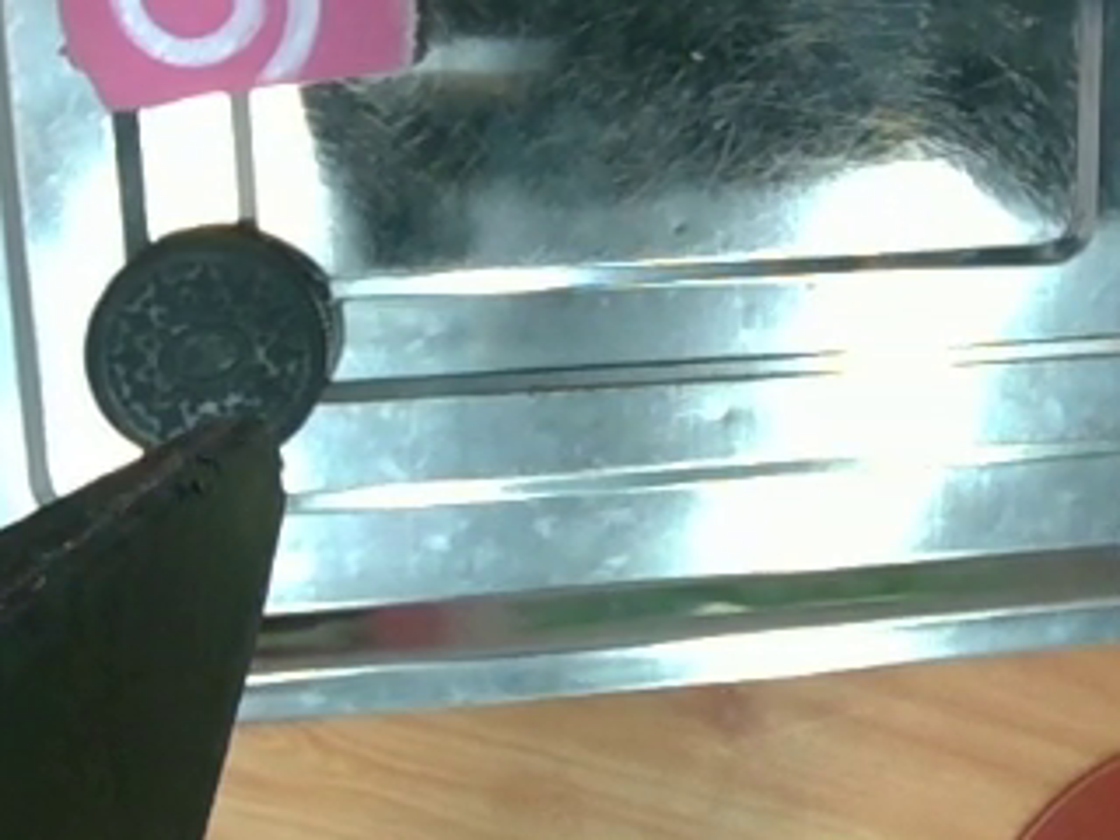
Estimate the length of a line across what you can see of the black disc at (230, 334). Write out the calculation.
Physical size ≈ 4.7 cm
Edge pixels: (84, 342), (336, 329)
Apparent size = sqrt((336 - 84)^2 + (342 - 329)^2) = 252 px
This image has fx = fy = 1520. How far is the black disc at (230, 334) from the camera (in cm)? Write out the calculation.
Depth = focal length * physical size / apparent size = 1520 * 4.7 / 252 = 28.3 cm
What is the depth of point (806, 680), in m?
0.337
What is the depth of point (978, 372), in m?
0.331
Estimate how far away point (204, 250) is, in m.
0.287
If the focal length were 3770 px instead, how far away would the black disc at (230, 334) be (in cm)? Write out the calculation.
Depth = focal length * physical size / apparent size = 3770 * 4.7 / 252 = 70.3 cm
